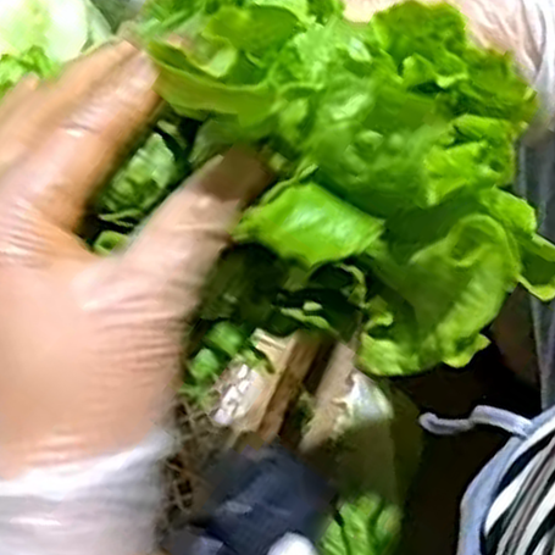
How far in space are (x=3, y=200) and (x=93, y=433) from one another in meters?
0.07

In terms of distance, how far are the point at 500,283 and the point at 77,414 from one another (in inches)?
4.70

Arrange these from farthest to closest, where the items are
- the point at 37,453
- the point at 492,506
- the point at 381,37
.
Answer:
the point at 492,506 > the point at 381,37 > the point at 37,453

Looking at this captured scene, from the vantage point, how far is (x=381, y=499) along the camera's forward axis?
2.375 feet

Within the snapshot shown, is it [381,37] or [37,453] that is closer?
[37,453]

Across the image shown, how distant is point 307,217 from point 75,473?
0.09 meters

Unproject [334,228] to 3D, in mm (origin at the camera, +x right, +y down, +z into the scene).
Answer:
(16, -14, 259)

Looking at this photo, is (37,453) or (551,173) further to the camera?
(551,173)

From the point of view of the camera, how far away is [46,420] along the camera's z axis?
0.789ft

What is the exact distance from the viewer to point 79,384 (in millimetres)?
243

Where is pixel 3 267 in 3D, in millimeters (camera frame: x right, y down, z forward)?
(-70, -3, 244)

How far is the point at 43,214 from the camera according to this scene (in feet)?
0.81

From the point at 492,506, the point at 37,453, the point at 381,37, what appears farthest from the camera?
the point at 492,506

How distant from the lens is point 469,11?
35.0 cm

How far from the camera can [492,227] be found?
0.26 meters

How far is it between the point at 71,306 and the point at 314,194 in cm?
7.3

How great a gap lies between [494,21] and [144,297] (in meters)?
0.18

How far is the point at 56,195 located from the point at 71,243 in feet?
0.04

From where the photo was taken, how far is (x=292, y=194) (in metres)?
0.26

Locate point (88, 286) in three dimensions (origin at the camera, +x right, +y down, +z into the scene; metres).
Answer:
(-0.049, 0.002, 0.246)

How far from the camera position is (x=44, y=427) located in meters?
0.24

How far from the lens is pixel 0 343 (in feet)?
0.80
